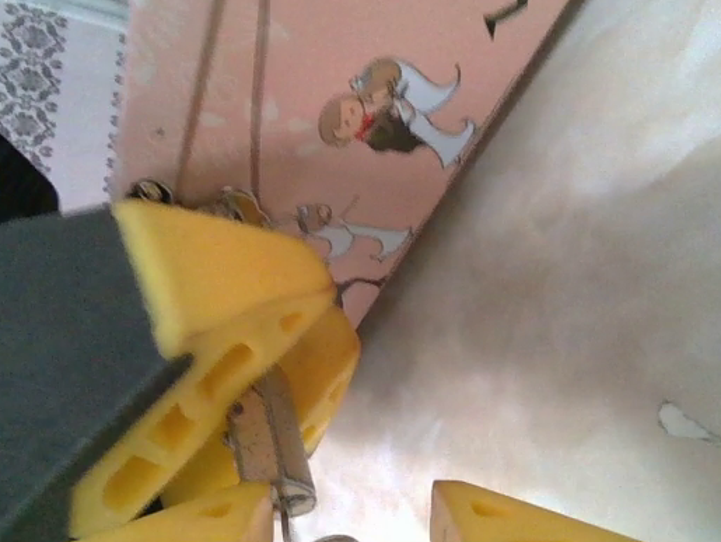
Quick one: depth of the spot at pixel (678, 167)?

Roughly 104 mm from the viewpoint.

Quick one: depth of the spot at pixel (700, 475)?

Roughly 93 mm from the viewpoint.

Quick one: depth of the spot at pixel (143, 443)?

Roughly 85 mm from the viewpoint.

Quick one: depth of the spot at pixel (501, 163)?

Roughly 151 mm from the viewpoint.

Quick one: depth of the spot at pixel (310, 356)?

Roughly 129 mm from the viewpoint.

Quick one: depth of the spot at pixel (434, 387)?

Roughly 168 mm from the viewpoint.

